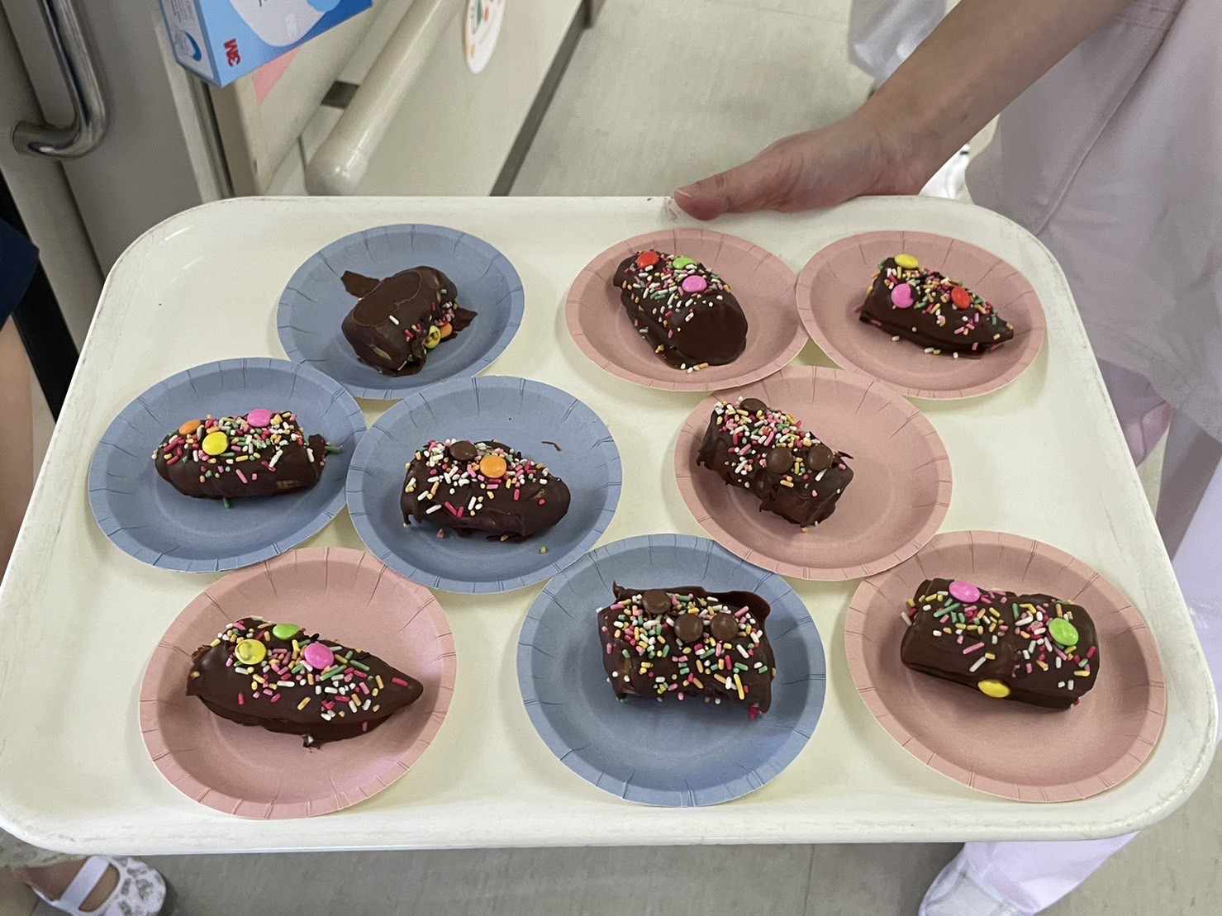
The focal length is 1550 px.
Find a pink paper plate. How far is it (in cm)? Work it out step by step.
Position in the image: (1010, 727)
Endpoints: (849, 607), (1155, 742)
Size in pixels = √((1155 - 849)² + (742 - 607)²) = 334 px
Actual size ≈ 13.9 cm
Distance from the camera = focal length · actual size / size in pixels = 1550 · 13.9 / 334 = 64.5 cm
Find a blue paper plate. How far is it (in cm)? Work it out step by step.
Position in the image: (653, 726)
Endpoints: (520, 638), (814, 728)
Size in pixels = √((814 - 520)² + (728 - 638)²) = 307 px
Actual size ≈ 12.6 cm
Distance from the camera = focal length · actual size / size in pixels = 1550 · 12.6 / 307 = 63.6 cm
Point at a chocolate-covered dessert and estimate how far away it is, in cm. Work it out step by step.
Position in the image: (297, 683)
Endpoints: (192, 663), (420, 698)
Size in pixels = √((420 - 192)² + (698 - 663)²) = 231 px
Actual size ≈ 9.2 cm
Distance from the camera = focal length · actual size / size in pixels = 1550 · 9.2 / 231 = 61.7 cm
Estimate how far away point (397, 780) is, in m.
0.602
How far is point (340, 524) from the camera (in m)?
0.684
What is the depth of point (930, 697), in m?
0.648
